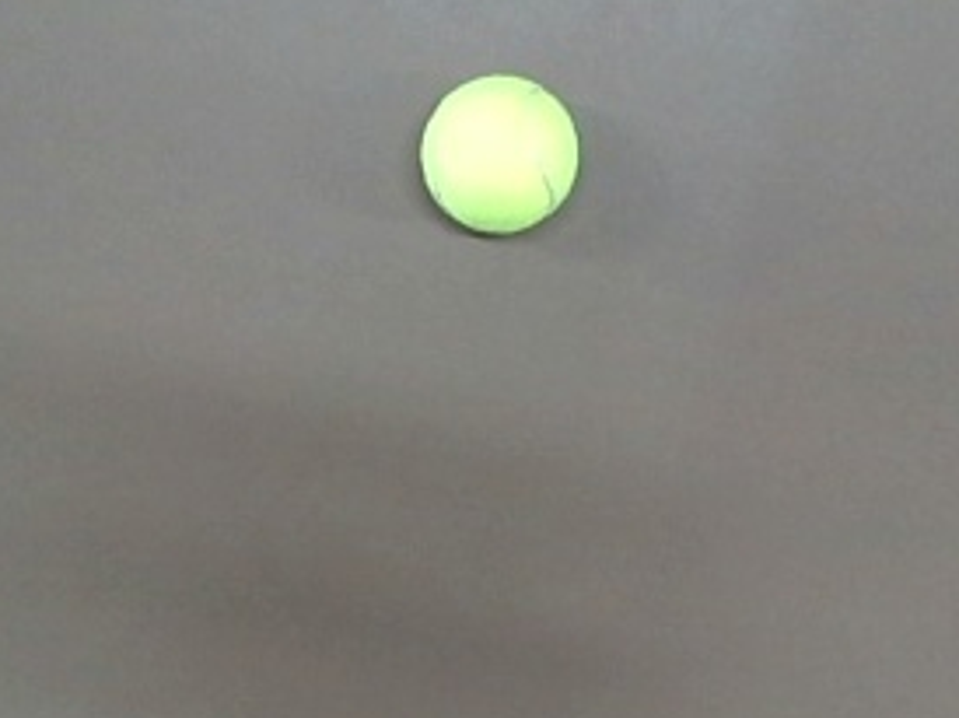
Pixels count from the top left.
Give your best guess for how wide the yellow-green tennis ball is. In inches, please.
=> 2.6
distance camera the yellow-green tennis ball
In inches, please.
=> 21.9
